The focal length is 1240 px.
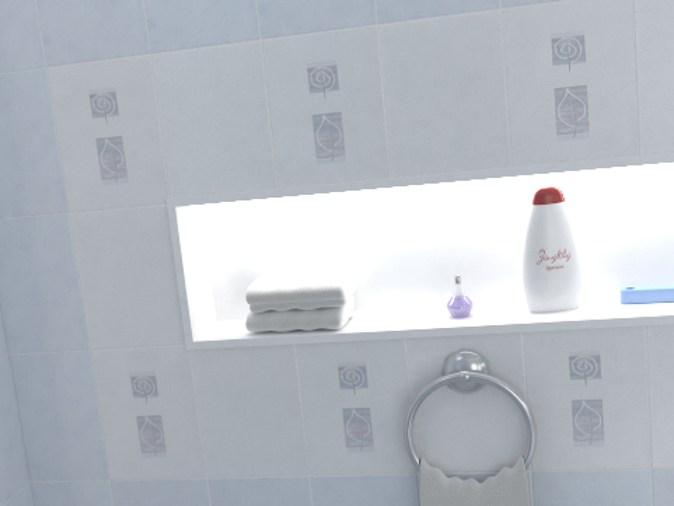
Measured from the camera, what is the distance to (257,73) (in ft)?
8.99

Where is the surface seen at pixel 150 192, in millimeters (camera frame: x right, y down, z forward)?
(-425, -138, 2834)

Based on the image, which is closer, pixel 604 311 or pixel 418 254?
pixel 604 311

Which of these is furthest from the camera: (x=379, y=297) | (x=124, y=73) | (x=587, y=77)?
(x=379, y=297)

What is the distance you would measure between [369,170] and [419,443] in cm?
63

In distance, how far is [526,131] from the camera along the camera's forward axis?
2659mm

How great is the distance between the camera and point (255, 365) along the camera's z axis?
113 inches

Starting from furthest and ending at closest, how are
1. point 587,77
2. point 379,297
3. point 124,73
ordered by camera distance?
point 379,297
point 124,73
point 587,77

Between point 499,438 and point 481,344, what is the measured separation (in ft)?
0.72

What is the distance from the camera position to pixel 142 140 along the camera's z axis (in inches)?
111

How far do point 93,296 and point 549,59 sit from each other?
1.15 metres

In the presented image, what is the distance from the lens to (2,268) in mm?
2939

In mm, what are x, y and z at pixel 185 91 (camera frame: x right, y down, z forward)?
(-336, -356, 2775)

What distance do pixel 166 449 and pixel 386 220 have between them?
76cm

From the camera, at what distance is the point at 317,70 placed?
2.71m

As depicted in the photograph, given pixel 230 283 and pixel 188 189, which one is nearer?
pixel 188 189

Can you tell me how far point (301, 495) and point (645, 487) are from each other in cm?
77

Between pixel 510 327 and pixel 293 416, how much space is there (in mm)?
539

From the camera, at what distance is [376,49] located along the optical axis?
2.68 meters

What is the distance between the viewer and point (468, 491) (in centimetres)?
276

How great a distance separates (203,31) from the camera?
2.74 metres

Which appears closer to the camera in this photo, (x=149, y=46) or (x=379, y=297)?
(x=149, y=46)

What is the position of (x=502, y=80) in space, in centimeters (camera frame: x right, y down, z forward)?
(34, -35, 265)
